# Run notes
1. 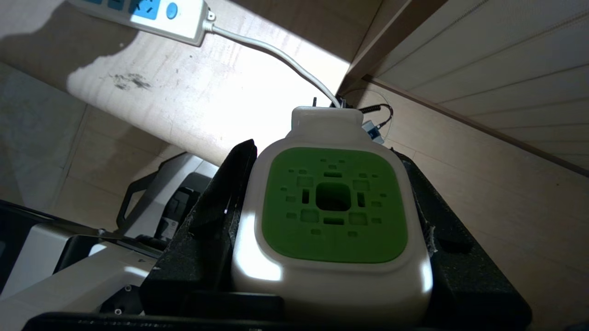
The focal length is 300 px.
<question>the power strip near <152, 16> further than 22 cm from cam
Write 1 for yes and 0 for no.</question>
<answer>1</answer>
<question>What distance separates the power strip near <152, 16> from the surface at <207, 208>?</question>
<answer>They're about 38.1 cm apart.</answer>
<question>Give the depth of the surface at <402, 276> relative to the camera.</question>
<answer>Approximately 6.9 cm.</answer>
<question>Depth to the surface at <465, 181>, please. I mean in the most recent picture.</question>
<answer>Close to 117.3 cm.</answer>
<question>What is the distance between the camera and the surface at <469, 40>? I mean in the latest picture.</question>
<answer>60.9 cm from the camera.</answer>
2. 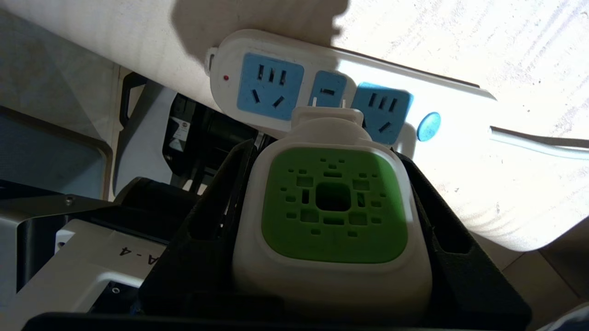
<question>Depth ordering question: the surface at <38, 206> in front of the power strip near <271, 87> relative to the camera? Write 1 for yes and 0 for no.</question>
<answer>0</answer>
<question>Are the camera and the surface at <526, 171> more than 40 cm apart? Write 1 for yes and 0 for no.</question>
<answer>0</answer>
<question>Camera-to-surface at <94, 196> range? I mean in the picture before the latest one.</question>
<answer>That's 114.3 cm.</answer>
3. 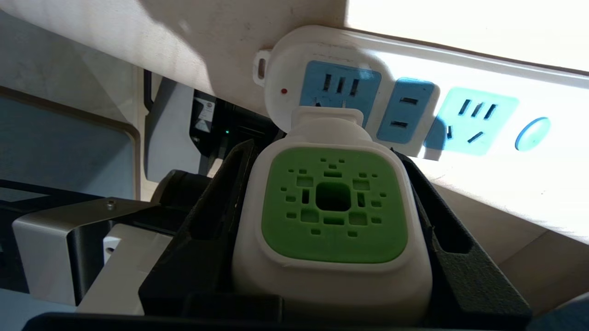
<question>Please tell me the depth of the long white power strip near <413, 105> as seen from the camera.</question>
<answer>I'd say 16.4 cm.</answer>
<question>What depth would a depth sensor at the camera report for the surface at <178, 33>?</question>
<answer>Close to 18.6 cm.</answer>
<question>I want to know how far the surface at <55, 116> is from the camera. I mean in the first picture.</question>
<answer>Around 113.3 cm.</answer>
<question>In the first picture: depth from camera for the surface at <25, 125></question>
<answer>The surface at <25, 125> sits about 114.0 cm away.</answer>
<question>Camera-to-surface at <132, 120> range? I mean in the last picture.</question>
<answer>Approximately 98.1 cm.</answer>
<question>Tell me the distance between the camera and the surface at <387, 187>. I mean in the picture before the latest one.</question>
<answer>9.0 cm.</answer>
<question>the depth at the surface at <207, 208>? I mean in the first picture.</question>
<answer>Looks like 8.5 cm.</answer>
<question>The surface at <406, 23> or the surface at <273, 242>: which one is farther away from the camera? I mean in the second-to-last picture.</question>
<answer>The surface at <406, 23> is the more distant one.</answer>
